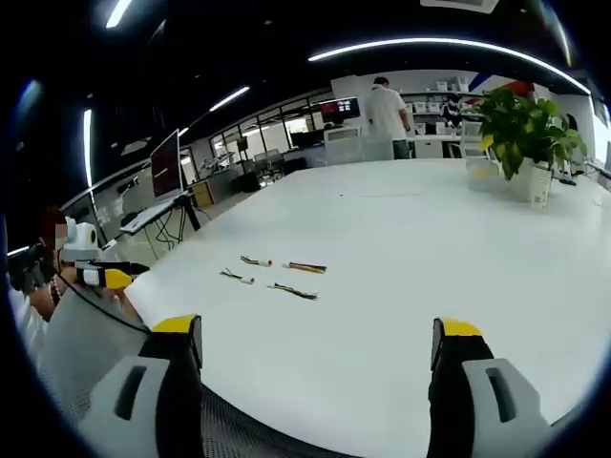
The point at <384, 197> has a depth from the camera of 53.6 centimeters.
The distance between the lens and the point at <381, 331> is 19.4 centimeters.
The range offset of the point at <221, 168> beyond the point at <306, 350> is 487.2 centimeters.
Measured from the camera, the point at <337, 85> is 449.4 centimeters away.
Between the point at <221, 168> and the point at <450, 90>, the distance is 652.0 centimeters.
For the point at <450, 90> versus the point at <261, 387>, the deeper object is the point at <450, 90>.
